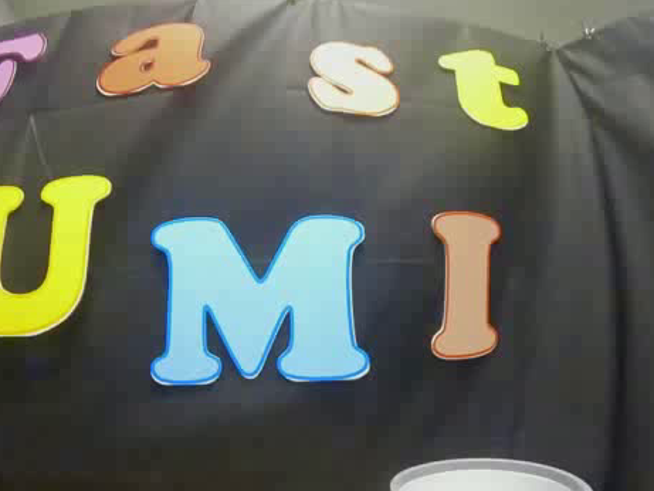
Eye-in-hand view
In this photo, of the spot at column 302, row 257 and the spot at column 309, row 21, the one closer to the camera is the spot at column 302, row 257.
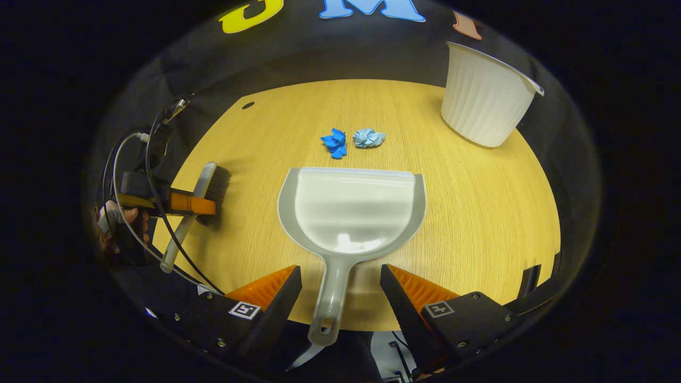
In this photo, of the spot at column 275, row 181 and the spot at column 392, row 272, the one closer to the camera is the spot at column 392, row 272.
